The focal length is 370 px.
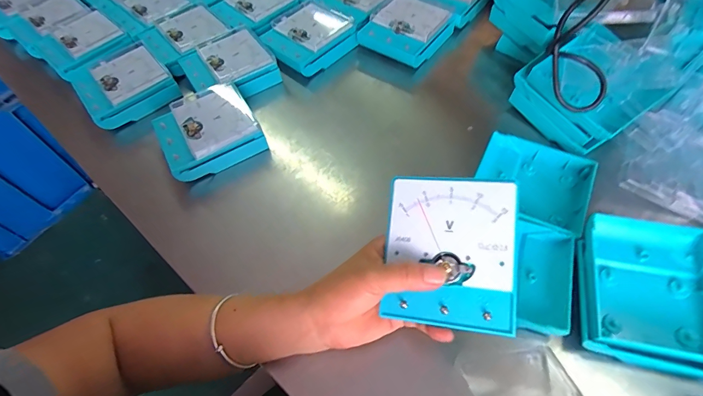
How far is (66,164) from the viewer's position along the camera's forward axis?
4.129 ft

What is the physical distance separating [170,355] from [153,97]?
351 millimetres

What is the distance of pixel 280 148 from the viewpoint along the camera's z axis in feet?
1.555

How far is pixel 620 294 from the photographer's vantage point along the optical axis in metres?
0.337

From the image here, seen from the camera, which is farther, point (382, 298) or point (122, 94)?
point (122, 94)

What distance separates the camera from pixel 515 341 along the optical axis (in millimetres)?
327

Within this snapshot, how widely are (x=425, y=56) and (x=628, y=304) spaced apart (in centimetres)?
38.4

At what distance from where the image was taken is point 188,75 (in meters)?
0.533

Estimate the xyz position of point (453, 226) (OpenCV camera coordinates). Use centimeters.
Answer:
(7.8, 2.2, 28.7)

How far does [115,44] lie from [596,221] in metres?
0.665

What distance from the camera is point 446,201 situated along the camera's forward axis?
0.293 metres

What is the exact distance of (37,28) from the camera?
598 mm

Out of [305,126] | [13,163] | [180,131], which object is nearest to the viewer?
[180,131]

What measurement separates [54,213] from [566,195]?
1547 millimetres

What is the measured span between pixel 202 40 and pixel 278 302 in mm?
422

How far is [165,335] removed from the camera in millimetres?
309

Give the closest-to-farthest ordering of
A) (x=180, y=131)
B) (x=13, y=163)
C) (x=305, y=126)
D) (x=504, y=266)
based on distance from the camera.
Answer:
(x=504, y=266)
(x=180, y=131)
(x=305, y=126)
(x=13, y=163)

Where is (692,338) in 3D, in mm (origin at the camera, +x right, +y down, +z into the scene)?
(287, 118, 314)

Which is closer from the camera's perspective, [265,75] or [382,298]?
[382,298]

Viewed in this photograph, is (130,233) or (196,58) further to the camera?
(130,233)

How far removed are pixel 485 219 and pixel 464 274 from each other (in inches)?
1.75

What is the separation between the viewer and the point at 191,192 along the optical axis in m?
0.454

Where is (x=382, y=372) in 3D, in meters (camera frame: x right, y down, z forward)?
(0.029, 0.162, 0.349)
